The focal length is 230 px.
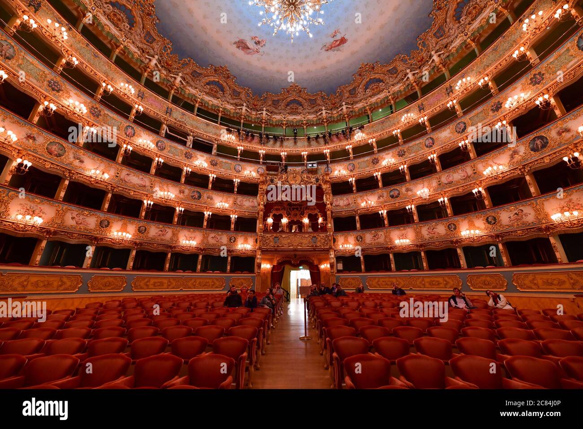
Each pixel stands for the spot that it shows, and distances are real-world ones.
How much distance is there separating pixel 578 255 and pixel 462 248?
4.42 m

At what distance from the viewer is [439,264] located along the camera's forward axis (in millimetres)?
15766

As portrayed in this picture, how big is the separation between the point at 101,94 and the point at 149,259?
1116 centimetres

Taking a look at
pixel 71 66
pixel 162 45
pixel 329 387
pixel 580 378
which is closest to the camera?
pixel 580 378

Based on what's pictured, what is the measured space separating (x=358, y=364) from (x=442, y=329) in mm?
2695

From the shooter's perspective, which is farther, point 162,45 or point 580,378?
point 162,45

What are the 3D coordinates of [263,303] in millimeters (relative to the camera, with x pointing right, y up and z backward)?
(-1053, -3398, -8664)

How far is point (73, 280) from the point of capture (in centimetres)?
1059

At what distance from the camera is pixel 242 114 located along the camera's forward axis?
23.1 meters

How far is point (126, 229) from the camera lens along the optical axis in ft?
44.8

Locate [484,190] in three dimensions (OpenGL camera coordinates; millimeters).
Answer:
(11118, 1385, -13102)

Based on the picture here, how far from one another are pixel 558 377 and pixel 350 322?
3.36 metres

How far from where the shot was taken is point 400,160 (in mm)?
17922

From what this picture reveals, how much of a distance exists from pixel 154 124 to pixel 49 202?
10345 millimetres

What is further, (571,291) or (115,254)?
(115,254)

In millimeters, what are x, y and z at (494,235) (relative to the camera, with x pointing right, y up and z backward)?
(10780, -1129, -12031)

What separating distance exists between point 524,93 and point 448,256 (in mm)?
10073

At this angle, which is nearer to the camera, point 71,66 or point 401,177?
point 71,66

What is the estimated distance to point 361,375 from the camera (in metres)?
2.86

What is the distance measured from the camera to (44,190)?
13.0m

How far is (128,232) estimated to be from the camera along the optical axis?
13.7 m

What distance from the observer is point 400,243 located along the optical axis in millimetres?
15961

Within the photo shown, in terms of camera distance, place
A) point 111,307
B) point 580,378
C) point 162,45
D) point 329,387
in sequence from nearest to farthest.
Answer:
point 580,378 < point 329,387 < point 111,307 < point 162,45
